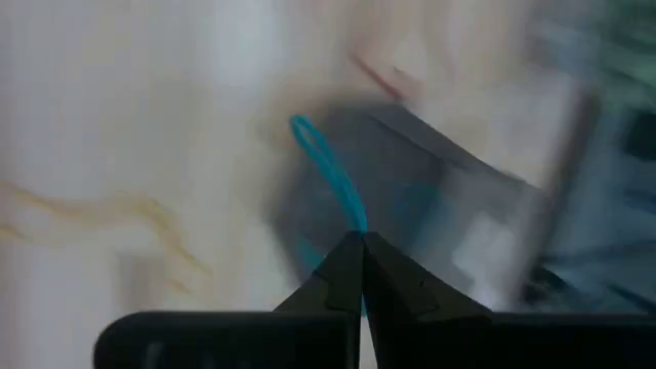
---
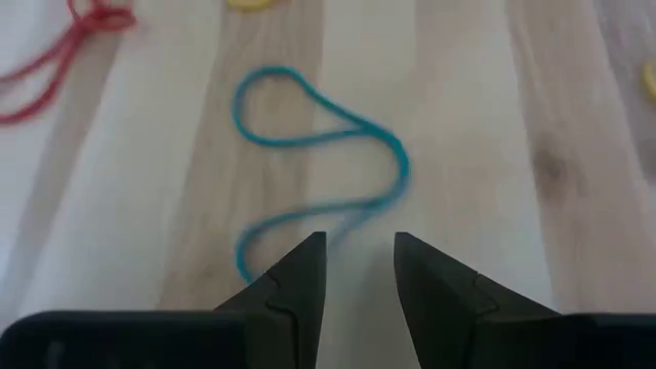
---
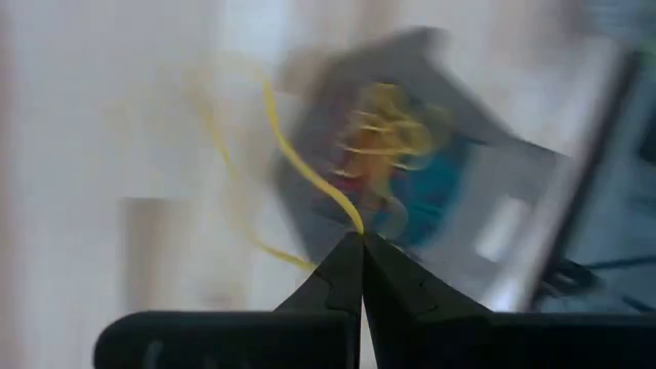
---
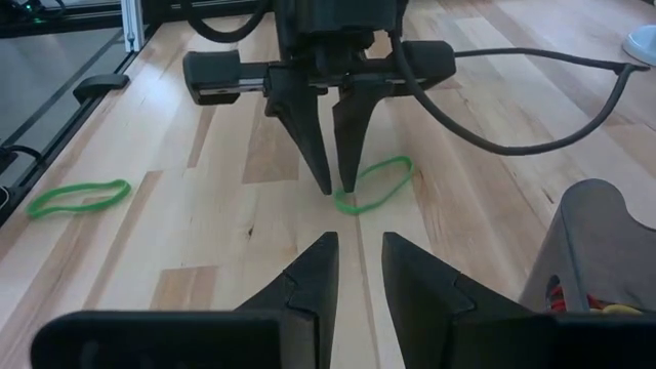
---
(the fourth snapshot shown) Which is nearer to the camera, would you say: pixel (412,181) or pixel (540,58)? pixel (412,181)
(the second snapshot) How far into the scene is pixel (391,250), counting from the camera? about 11.5 centimetres
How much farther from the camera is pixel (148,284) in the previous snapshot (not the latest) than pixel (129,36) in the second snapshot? 9.0 centimetres
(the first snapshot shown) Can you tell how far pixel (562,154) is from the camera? about 43.9 centimetres
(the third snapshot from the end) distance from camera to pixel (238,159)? about 12.7 centimetres
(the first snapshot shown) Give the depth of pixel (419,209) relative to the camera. about 34.8 centimetres
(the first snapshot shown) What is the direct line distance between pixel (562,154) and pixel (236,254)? about 43.2 centimetres
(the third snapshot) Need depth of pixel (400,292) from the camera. about 6.7 centimetres
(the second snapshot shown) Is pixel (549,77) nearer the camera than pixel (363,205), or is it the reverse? pixel (363,205)
